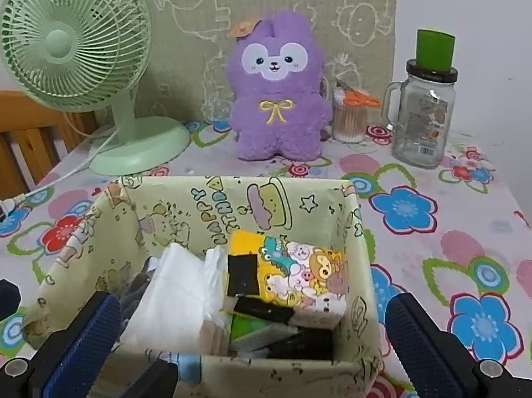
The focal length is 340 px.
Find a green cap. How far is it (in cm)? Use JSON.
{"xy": [435, 48], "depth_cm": 34.9}
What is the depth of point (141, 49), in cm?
35.9
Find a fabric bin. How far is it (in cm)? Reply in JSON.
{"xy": [137, 215], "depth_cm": 28.6}
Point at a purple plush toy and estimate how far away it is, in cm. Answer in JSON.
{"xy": [281, 113], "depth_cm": 43.6}
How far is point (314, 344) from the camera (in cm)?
20.5
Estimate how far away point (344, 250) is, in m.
0.215
